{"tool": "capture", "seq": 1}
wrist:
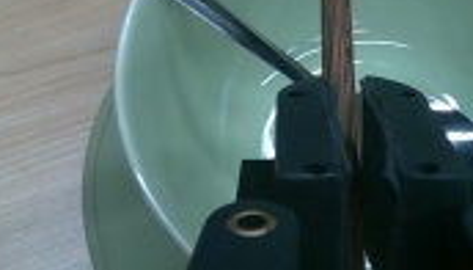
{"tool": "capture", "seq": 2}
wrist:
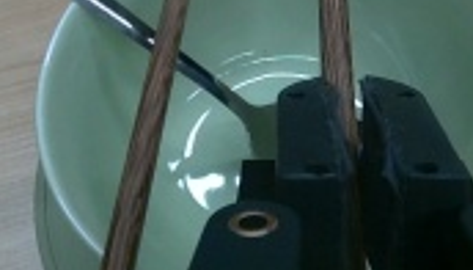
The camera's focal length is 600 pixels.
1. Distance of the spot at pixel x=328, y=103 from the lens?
~9.7 cm
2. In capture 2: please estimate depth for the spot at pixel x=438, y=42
~17.1 cm
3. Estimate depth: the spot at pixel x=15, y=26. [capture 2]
~25.1 cm
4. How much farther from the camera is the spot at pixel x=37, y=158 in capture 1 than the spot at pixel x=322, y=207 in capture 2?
11.8 cm
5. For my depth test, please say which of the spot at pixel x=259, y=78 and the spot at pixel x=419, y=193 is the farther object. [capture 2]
The spot at pixel x=259, y=78
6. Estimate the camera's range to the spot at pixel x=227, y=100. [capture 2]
~17.9 cm
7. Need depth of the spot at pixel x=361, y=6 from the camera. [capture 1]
~17.7 cm
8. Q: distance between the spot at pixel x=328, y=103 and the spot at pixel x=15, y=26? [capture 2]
~19.2 cm
